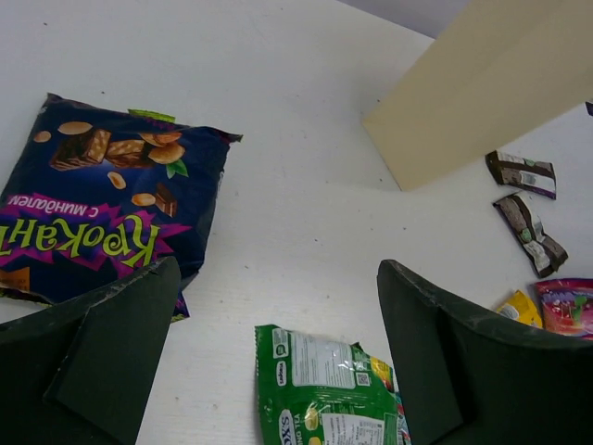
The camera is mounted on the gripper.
**Question:** Okay, the dark blue-purple bag near (103, 205) versus the point at (173, 364): which one's closer to the camera?
**Answer:** the dark blue-purple bag near (103, 205)

**Question:** Where along the depth axis is the point at (424, 199), counting from the camera? Give it in centimetres.
**Answer:** 48.6 centimeters

**Question:** Work out how far the point at (570, 212) is from the camera's viewpoint. Give it in centimetres.
**Answer:** 58.2 centimeters

